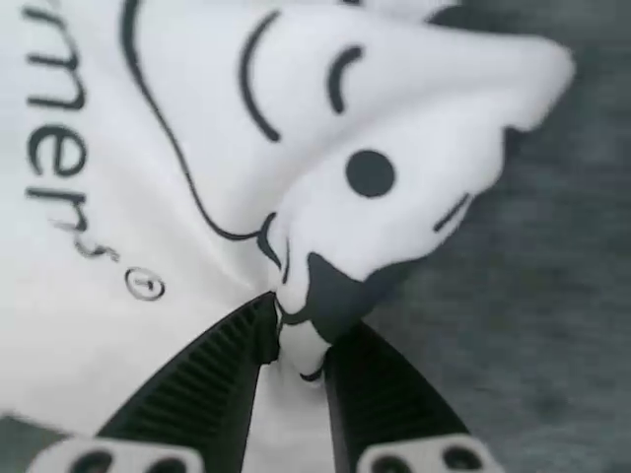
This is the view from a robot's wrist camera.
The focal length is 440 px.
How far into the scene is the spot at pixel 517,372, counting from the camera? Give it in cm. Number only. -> 17.0
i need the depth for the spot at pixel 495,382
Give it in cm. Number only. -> 17.2
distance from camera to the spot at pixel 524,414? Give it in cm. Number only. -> 18.0
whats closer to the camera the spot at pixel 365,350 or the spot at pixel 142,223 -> spot at pixel 365,350
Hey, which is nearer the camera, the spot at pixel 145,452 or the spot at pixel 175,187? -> spot at pixel 145,452
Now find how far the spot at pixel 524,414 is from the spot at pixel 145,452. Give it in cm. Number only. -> 15.7
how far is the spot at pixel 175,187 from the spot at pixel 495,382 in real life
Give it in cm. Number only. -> 13.7
